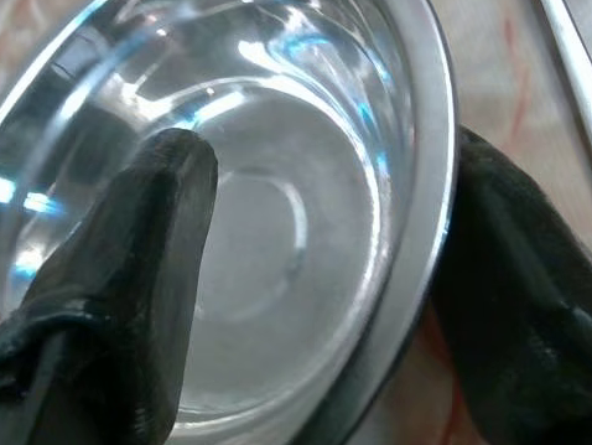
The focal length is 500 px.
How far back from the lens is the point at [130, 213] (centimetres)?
6.5 cm
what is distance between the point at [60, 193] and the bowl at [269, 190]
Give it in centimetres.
7.7 cm
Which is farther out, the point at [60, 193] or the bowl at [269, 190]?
the point at [60, 193]
